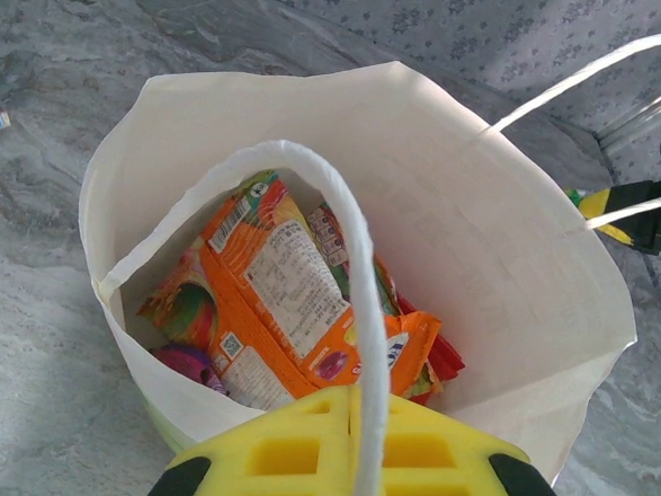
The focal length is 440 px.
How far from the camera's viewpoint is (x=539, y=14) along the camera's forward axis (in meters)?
0.66

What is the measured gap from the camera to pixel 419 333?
229mm

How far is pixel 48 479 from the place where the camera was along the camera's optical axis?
0.29 m

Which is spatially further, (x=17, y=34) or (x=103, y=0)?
(x=103, y=0)

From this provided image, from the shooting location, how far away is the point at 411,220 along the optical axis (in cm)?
27.6

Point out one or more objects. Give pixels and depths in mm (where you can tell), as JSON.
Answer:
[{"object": "white handle", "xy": [357, 267]}, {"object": "paper bag", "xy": [516, 255], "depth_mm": 246}]

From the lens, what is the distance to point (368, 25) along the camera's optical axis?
2.185ft

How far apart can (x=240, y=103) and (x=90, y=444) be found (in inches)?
10.61

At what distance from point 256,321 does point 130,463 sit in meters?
0.16

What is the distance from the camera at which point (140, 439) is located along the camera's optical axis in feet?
1.05

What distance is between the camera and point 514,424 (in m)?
0.23

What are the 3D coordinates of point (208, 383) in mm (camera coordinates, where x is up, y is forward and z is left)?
(-74, 243, 66)

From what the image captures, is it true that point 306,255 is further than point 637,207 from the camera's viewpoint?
No

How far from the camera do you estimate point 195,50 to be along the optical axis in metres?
0.49

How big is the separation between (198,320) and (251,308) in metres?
0.04

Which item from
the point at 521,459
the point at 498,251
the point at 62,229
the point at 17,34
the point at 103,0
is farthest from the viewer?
the point at 103,0

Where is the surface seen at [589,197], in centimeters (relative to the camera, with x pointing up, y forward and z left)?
(5.3, 46.1, -27.6)

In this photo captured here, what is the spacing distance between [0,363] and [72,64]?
279 millimetres
